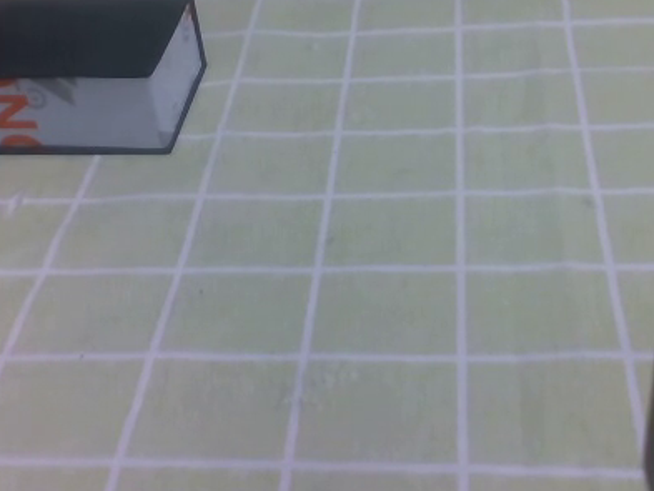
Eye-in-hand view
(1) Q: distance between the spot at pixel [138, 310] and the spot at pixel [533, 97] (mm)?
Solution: 195mm
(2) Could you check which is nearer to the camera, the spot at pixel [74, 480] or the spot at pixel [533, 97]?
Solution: the spot at pixel [74, 480]
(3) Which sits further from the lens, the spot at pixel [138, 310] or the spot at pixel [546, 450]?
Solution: the spot at pixel [138, 310]
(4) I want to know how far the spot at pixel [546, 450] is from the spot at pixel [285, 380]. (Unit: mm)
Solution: 83mm
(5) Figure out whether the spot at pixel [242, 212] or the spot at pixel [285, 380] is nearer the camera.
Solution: the spot at pixel [285, 380]
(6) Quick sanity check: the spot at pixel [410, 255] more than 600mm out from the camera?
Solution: no
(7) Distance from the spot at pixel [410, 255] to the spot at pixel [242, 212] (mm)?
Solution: 69mm
